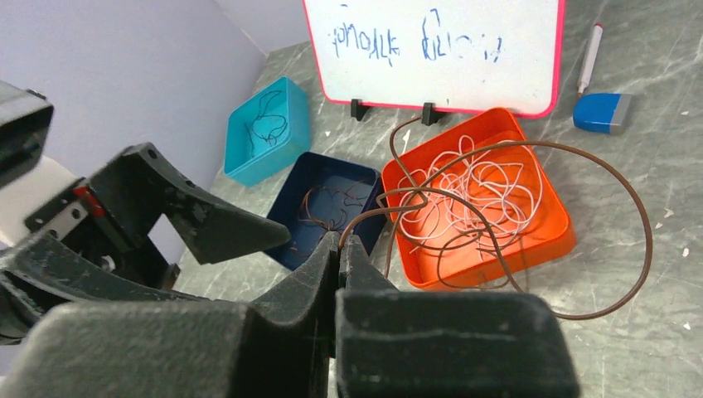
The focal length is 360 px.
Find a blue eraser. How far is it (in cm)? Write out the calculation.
Position in the image: (601, 109)
Opposite edges: (600, 132), (604, 93)
Size in pixels = √((604 - 600)² + (132 - 93)²) = 39 px
Real size ≈ 4.6 cm
Depth = focal length × real size / size in pixels = 360 × 4.6 / 39 = 42.5 cm
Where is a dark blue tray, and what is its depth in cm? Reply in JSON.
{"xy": [345, 182], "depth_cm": 61.1}
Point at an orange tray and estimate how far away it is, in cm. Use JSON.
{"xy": [545, 245], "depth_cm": 35.6}
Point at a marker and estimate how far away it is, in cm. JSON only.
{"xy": [596, 33], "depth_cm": 45.7}
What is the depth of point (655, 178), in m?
0.369
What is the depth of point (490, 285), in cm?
41.9
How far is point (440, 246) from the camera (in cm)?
47.0
